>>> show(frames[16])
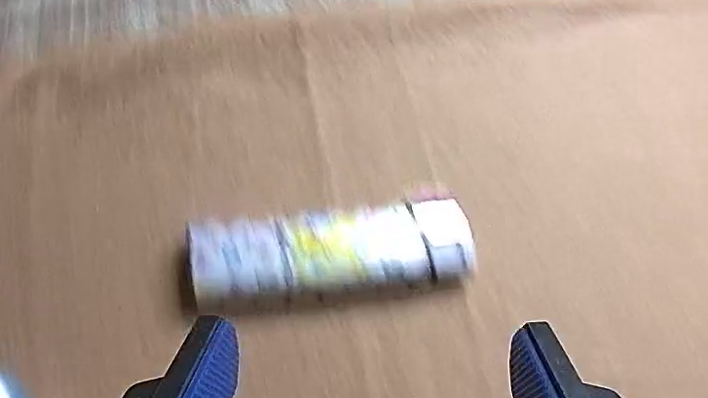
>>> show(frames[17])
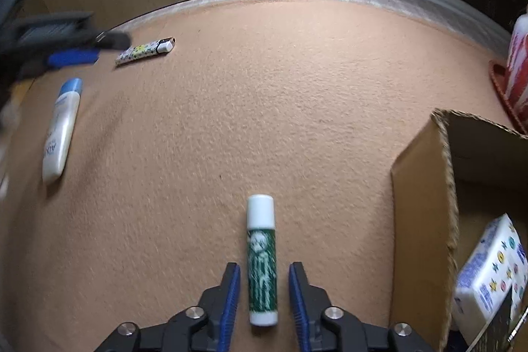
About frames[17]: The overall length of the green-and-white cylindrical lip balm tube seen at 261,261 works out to 7.3 centimeters.
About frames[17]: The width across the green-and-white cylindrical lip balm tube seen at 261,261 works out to 1.6 centimeters.
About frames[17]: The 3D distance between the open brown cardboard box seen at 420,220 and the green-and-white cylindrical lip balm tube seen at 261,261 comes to 8.3 centimeters.
